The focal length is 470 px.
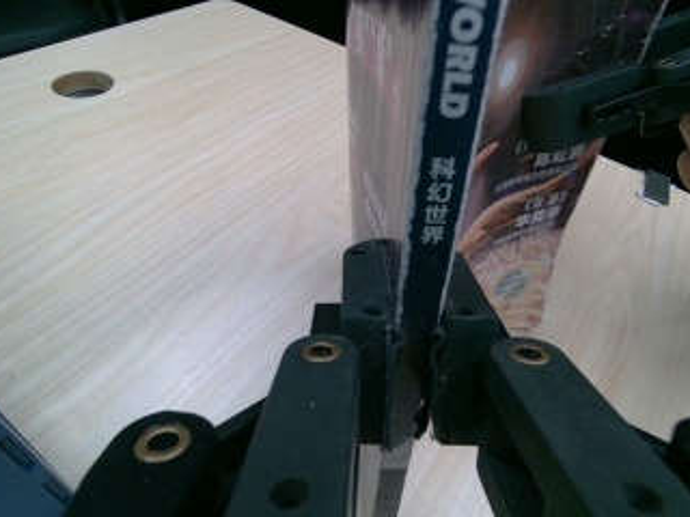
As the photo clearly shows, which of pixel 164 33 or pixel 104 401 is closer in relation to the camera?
pixel 104 401

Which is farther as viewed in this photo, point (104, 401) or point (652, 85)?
point (104, 401)

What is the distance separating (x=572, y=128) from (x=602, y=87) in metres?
0.02

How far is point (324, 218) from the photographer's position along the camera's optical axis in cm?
32.9

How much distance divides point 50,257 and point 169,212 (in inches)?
2.91

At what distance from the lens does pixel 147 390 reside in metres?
0.23

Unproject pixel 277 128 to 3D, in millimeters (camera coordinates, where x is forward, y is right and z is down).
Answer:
(400, -57, -111)

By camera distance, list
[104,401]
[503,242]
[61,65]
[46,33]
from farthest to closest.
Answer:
1. [46,33]
2. [61,65]
3. [104,401]
4. [503,242]

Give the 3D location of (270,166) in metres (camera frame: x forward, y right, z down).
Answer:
(0.363, -0.057, -0.071)

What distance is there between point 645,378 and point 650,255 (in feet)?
0.38

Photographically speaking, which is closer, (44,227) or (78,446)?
(78,446)

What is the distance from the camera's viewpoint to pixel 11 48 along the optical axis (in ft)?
2.97

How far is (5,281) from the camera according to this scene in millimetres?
268

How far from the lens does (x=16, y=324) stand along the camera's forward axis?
0.25 metres

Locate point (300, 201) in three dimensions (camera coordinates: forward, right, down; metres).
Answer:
(0.340, -0.031, -0.041)

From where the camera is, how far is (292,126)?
405mm

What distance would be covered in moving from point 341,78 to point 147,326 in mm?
326

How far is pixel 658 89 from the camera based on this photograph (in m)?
0.16

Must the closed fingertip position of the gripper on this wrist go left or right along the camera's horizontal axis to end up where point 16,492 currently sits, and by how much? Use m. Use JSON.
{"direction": "left", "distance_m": 0.119}

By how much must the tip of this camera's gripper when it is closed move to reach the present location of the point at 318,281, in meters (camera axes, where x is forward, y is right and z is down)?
(0.176, -0.030, 0.006)

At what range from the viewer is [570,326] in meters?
0.28

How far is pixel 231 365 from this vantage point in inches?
9.65

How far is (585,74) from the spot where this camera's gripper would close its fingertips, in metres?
0.12

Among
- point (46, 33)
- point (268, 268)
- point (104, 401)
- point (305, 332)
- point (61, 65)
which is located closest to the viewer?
point (104, 401)

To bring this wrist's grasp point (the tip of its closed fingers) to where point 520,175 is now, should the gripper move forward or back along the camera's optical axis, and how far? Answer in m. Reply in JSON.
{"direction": "forward", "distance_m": 0.071}

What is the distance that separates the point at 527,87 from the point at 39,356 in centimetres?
25.5

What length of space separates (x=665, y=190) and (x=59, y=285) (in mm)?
464
